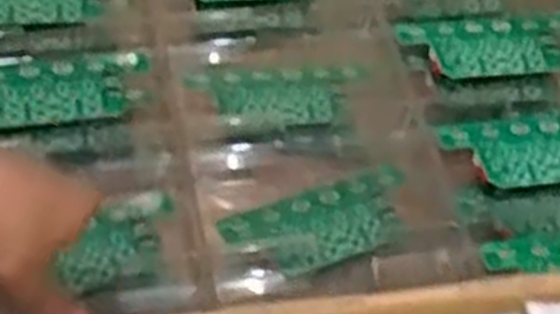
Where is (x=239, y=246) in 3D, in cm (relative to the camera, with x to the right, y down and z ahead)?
(-2.5, 5.5, 67.4)

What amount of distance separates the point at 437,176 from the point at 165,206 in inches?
7.24

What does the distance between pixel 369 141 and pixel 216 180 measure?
0.116m

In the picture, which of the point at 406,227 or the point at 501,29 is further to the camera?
the point at 501,29

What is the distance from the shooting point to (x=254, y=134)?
74.2 cm

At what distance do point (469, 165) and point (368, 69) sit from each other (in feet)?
0.351

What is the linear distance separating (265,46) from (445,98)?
137 millimetres

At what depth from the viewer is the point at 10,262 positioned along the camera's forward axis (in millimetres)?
444

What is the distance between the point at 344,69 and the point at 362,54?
1.8 cm

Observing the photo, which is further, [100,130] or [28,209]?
[100,130]

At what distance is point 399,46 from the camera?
0.781 meters

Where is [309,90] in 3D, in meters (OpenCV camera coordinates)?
(0.021, -0.047, 0.781)

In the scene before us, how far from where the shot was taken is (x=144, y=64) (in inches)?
29.95

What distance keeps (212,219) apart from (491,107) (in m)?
0.235

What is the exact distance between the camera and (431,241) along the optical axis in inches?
27.49

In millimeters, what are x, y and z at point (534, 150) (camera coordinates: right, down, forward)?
(168, -5, 723)

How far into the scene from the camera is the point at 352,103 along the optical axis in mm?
778

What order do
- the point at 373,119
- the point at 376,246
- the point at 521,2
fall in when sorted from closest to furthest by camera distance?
the point at 376,246, the point at 373,119, the point at 521,2

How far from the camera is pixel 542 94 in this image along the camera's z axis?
0.790 m

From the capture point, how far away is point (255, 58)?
2.635 feet

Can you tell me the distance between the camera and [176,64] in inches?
29.85

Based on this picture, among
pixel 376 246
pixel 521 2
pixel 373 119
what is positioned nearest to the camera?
pixel 376 246
